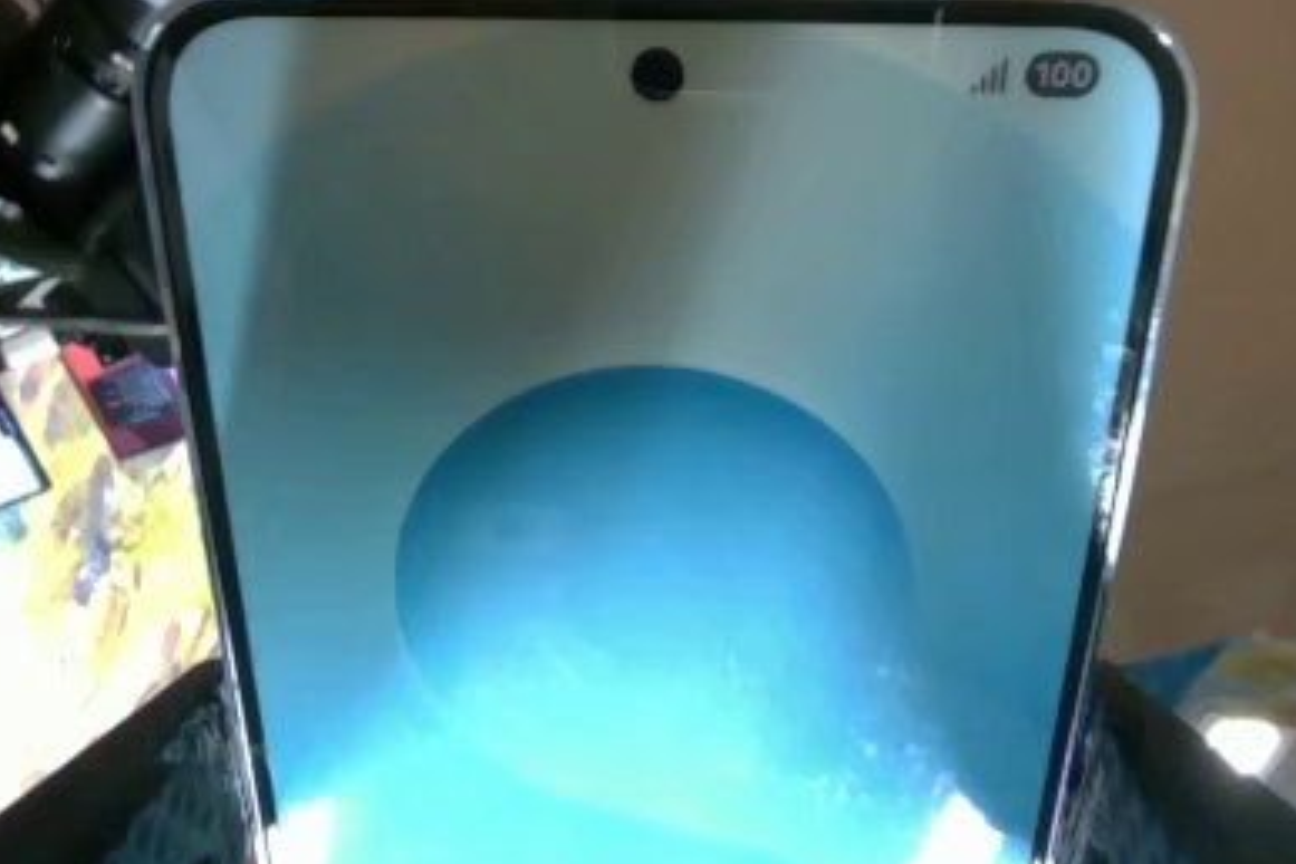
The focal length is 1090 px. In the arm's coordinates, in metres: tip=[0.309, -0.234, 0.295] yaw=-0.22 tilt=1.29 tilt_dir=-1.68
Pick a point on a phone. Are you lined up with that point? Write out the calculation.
Phone: at (668, 272)
Spot straight below the gripper: (654, 714)
Offset right in the picture ≈ 0.015 m
Offset up in the picture ≈ 0.014 m
Picture right, in the arm's axes = (cos(yaw), sin(yaw)) = (cos(-0.22), sin(-0.22)) = (0.976, -0.218)
Picture up, in the arm's axes = (-sin(yaw), cos(yaw)) = (0.218, 0.976)
Move = offset right × picture right + offset up × picture up = 0.015 × (0.976, -0.218) + 0.014 × (0.218, 0.976) = (0.018, 0.010) m
Target = tip + move = (0.309, -0.234) + (0.018, 0.010) = (0.327, -0.224) m
Length of the move = √(0.018² + 0.010²) = 0.021 m
Lined up (within 0.02 m)? 0.021 ≥ 0.02, so no
